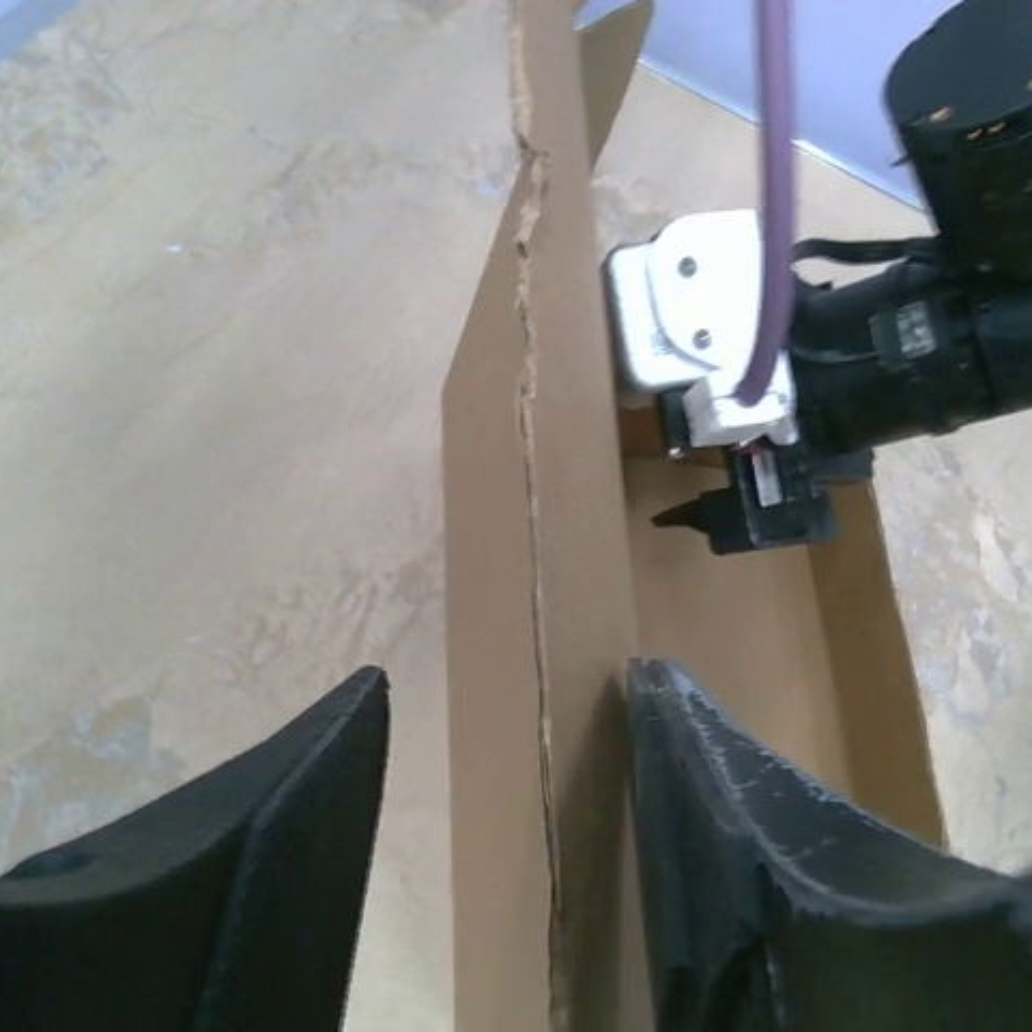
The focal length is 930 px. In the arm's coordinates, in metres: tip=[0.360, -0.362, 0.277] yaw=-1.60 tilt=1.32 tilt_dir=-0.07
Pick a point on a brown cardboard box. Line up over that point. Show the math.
Brown cardboard box: at (583, 590)
Where the gripper would land: (519, 675)
Offset right in the picture ≈ 0.010 m
Offset up in the picture ≈ 0.014 m
Picture right, in the arm's axes = (cos(yaw), sin(yaw)) = (cos(-1.60), sin(-1.60)) = (-0.029, -1.000)
Picture up, in the arm's axes = (-sin(yaw), cos(yaw)) = (1.000, -0.029)
Move = offset right × picture right + offset up × picture up = 0.010 × (-0.029, -1.000) + 0.014 × (1.000, -0.029) = (0.014, -0.010) m
New position = tip + move = (0.360, -0.362) + (0.014, -0.010) = (0.374, -0.372) m
Length of the move = √(0.014² + (-0.010)²) = 0.017 m
Lined up to begin with (within 0.02 m)? 0.017 < 0.02, so yes
